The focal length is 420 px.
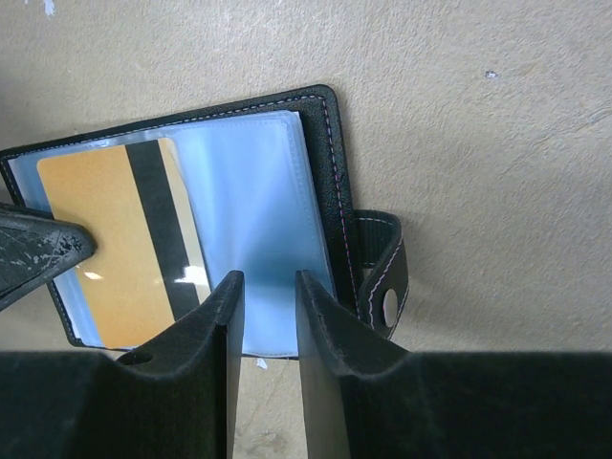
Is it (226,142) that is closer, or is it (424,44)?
(424,44)

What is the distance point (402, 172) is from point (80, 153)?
0.119 metres

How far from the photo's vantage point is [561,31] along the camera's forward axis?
0.107 meters

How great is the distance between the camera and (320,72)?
0.128 metres

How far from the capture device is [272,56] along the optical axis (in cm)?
13.0

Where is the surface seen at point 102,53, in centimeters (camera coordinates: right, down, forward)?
(-7.4, -6.5, 14.7)

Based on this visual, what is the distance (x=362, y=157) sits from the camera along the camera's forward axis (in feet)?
0.439

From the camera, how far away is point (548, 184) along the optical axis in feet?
0.398

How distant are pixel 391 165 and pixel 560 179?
0.151 ft

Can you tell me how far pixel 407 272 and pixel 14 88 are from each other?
0.570 ft

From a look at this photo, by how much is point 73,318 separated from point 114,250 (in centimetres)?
5.6

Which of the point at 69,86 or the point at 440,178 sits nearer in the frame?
the point at 440,178

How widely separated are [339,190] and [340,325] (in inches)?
2.07

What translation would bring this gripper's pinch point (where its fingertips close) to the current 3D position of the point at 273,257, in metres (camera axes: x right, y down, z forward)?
(0.002, -0.007, 0.002)

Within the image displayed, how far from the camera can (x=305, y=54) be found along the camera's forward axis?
12.7 cm

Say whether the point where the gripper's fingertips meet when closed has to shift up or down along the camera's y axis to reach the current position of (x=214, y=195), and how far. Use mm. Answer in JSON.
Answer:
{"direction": "up", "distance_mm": 30}

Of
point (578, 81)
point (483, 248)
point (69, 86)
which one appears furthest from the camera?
point (69, 86)

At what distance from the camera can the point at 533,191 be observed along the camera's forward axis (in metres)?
0.123

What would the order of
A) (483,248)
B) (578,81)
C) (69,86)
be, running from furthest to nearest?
1. (69,86)
2. (483,248)
3. (578,81)

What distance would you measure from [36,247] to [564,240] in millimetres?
178

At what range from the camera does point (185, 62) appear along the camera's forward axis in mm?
139

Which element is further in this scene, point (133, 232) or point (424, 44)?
point (133, 232)

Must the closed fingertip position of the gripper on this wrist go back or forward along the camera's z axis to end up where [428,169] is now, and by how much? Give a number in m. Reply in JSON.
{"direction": "back", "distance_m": 0.019}

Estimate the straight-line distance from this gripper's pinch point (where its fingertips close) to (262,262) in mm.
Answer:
8

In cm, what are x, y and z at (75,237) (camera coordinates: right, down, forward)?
(-9.2, 0.3, 15.8)

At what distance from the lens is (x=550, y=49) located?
0.359 ft

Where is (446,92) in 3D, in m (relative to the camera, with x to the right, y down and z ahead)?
(0.039, -0.038, 0.120)
